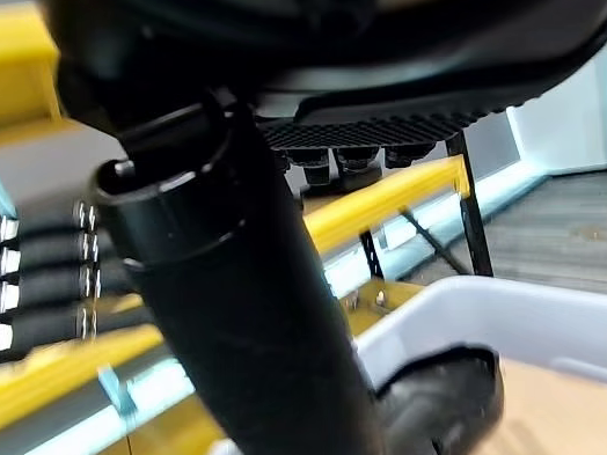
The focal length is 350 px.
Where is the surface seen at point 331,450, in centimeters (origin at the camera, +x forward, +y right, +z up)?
(8.3, 0.7, -5.3)

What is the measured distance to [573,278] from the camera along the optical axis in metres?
1.13

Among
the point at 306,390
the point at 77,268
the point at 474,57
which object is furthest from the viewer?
the point at 77,268

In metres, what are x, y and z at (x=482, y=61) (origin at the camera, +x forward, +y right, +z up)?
(0.055, 0.028, 0.026)

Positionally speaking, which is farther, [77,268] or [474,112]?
[77,268]

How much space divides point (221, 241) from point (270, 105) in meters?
0.03

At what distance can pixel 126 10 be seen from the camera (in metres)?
0.05

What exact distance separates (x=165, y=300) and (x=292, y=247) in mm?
25

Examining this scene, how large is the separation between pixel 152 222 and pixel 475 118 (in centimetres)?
6.4

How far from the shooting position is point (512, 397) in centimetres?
35.3

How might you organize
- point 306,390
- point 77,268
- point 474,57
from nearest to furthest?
1. point 474,57
2. point 306,390
3. point 77,268

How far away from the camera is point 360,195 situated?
2.441 ft

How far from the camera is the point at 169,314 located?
2.56 inches

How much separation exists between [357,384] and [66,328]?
16.6 centimetres

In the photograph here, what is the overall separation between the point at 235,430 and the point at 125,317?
0.457 ft

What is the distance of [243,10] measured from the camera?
47mm

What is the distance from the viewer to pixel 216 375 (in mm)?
69

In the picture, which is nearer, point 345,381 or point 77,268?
point 345,381

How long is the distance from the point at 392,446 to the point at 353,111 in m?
0.37

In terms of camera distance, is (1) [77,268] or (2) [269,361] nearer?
(2) [269,361]

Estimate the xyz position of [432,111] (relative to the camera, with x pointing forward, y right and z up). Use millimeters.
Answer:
(65, 24, 22)

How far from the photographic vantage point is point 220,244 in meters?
0.06

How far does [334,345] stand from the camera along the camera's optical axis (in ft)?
0.25
